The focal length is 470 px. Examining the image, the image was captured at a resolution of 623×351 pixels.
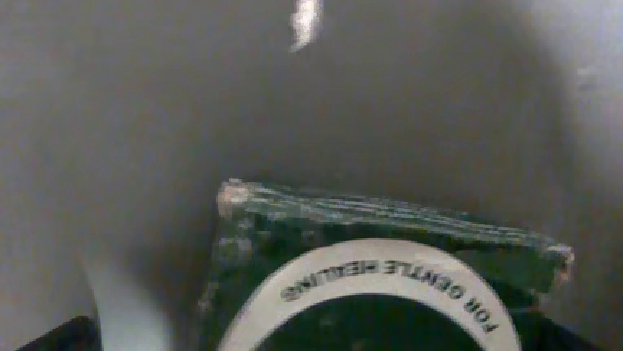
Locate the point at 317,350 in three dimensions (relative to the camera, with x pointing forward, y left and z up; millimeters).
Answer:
(74, -1, -28)

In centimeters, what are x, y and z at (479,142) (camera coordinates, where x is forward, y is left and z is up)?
(10.0, -3.6, 0.7)

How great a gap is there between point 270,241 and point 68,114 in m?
0.048

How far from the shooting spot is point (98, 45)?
88 mm

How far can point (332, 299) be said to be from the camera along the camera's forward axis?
0.074 m

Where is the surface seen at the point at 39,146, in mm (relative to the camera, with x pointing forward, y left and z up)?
(89, 53, 6)

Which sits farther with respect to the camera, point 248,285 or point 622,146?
point 622,146

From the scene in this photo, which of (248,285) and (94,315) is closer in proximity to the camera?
(248,285)

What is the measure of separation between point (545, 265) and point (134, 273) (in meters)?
0.077

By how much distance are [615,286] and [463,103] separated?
0.054 m

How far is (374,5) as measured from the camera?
0.095 m

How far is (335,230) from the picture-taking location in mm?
74

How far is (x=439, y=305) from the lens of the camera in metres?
0.076

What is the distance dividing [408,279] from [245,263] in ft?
0.085

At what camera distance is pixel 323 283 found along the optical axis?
74mm

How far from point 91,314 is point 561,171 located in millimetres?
104

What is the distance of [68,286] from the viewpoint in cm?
9.3

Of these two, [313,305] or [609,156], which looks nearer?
[313,305]

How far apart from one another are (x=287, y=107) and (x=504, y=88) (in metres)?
0.046

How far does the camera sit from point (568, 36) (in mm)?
101

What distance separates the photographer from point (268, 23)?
0.092 m
